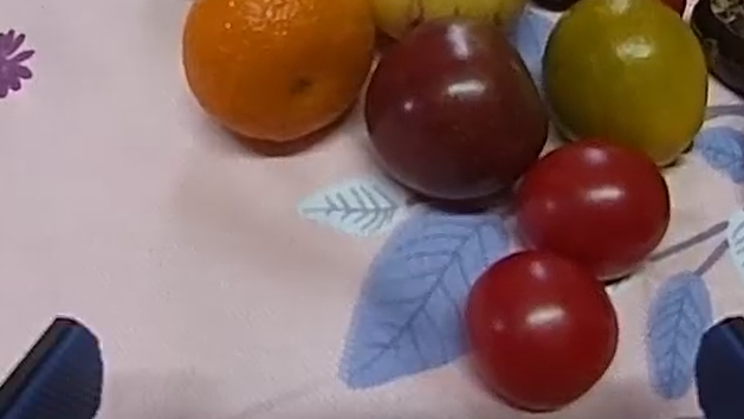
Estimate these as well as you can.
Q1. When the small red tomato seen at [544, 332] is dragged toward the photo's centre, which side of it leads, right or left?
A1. left

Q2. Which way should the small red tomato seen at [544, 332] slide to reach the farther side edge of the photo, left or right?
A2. left

